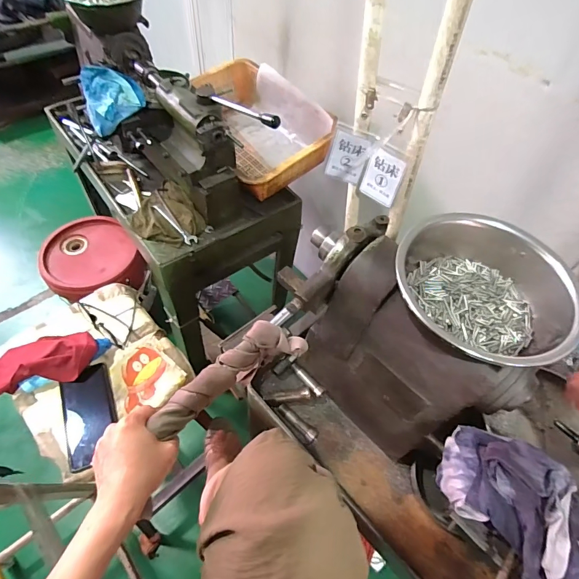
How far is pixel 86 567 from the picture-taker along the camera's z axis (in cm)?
29.6

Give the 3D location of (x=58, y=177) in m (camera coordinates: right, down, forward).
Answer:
(-1.248, -0.604, 2.020)

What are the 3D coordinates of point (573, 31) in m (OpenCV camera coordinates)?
(0.424, -0.387, 0.587)

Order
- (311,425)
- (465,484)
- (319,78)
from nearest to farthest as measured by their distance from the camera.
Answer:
(465,484) < (311,425) < (319,78)

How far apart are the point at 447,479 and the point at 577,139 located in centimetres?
60.1

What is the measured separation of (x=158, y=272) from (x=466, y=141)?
2.269 ft

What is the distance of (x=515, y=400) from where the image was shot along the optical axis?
16.41 inches

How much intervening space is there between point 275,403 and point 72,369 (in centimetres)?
33.8

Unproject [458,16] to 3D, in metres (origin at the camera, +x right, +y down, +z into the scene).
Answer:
(0.183, -0.296, 0.422)

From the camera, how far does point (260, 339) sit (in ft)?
1.476

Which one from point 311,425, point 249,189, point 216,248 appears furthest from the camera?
point 249,189

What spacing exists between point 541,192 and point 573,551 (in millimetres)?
611

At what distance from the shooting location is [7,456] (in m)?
1.148

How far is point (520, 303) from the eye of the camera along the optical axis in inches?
16.98

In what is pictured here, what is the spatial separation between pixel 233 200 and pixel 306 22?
1.872ft

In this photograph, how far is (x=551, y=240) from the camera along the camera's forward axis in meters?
0.754

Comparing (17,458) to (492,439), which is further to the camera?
(17,458)

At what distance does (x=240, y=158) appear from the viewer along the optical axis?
3.223 ft

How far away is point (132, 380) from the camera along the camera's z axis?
653 millimetres

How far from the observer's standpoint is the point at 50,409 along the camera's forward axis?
2.014 feet

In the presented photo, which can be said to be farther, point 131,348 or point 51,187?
point 51,187

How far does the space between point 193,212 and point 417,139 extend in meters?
0.471

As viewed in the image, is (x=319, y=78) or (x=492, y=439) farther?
(x=319, y=78)
